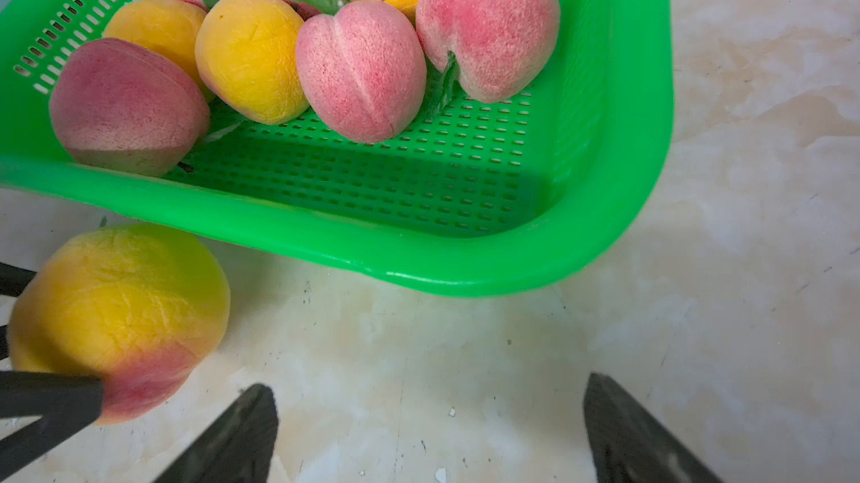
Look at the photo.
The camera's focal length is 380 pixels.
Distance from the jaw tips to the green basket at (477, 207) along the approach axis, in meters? 0.130m
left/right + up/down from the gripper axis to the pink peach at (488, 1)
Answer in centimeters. 2.8cm to the right, 8.0cm up
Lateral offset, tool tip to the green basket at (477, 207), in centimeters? 2.6cm to the right
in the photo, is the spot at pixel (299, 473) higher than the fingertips no
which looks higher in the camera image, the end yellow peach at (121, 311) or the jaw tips the end yellow peach at (121, 311)
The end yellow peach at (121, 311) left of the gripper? yes
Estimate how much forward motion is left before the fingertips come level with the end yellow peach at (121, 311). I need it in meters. 0.051m
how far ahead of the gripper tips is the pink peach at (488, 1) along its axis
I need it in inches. 5.9in
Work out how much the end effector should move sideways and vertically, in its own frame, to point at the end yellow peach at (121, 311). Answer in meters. 0.123m to the left, 0.021m down
